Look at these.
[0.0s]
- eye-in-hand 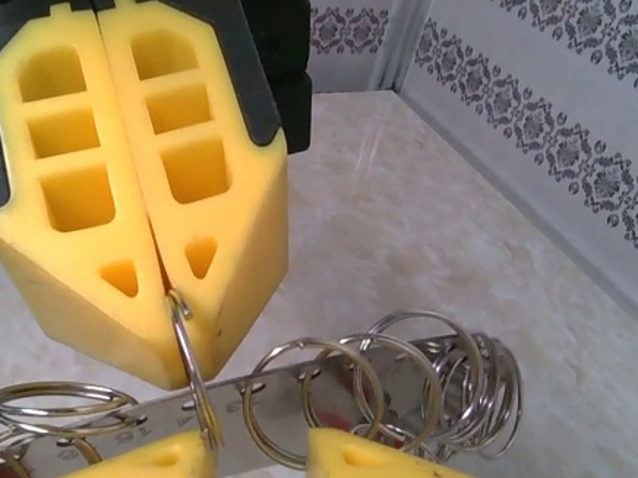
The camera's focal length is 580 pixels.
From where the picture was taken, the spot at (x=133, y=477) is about 7.1 cm away.
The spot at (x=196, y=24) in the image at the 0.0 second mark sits 10.0 cm from the camera.
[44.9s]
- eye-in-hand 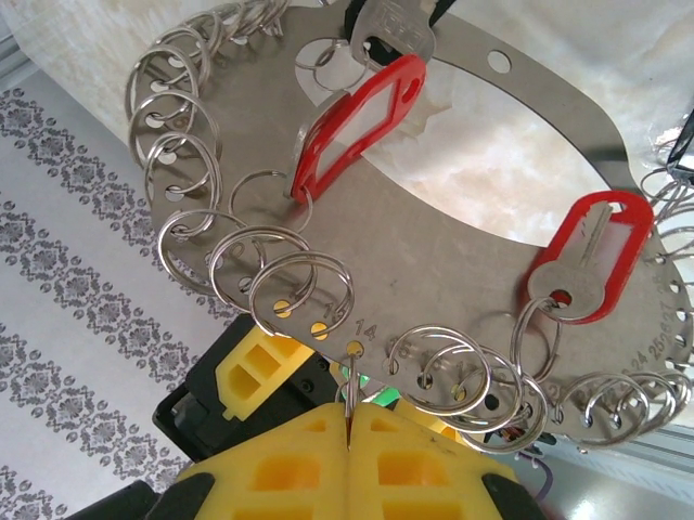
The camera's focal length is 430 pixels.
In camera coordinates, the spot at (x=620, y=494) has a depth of 44.7 cm.
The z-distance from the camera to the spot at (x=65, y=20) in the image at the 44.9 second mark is 41.7 cm.
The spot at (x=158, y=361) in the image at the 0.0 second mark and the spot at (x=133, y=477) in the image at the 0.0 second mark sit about 1.8 cm from each other.
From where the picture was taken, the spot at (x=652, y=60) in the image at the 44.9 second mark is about 13.6 cm away.
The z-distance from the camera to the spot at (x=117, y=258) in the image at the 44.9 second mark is 67.4 cm.
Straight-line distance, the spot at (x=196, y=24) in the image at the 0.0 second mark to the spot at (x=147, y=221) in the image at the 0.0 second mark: 3.9 cm.
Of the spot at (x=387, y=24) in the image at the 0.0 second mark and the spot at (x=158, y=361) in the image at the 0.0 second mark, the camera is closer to the spot at (x=158, y=361) in the image at the 0.0 second mark.
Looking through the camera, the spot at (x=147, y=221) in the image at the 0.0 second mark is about 8.6 cm away.
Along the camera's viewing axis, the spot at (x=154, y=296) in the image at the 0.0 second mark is 8.2 cm out.
